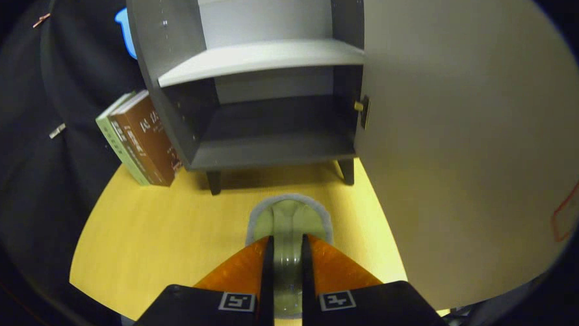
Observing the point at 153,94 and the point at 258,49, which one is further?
the point at 258,49

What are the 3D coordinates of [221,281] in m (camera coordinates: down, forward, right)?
(0.067, 0.085, -0.032)

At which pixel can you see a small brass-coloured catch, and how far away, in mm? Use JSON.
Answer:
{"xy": [359, 106], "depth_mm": 328}

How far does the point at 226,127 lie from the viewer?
519 millimetres

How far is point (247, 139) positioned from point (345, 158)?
220 millimetres

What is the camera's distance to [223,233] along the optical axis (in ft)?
1.388

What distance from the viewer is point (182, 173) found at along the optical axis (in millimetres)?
573

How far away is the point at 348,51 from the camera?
30.4 centimetres

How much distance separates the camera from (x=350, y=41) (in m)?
0.340

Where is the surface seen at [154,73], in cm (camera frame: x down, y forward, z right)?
(-15.9, 25.8, -21.4)

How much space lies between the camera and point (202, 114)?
1.628ft

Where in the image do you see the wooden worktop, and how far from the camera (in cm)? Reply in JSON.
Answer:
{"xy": [160, 234], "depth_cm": 41.5}

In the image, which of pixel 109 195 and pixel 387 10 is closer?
pixel 387 10

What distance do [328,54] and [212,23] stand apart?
35.8cm

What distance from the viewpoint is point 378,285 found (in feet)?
0.234

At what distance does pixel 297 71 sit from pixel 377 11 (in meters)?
0.408

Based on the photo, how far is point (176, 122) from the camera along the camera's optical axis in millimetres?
359

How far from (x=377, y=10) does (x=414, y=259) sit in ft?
1.183

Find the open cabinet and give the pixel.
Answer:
[257, 71]

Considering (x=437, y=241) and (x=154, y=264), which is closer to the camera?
(x=437, y=241)
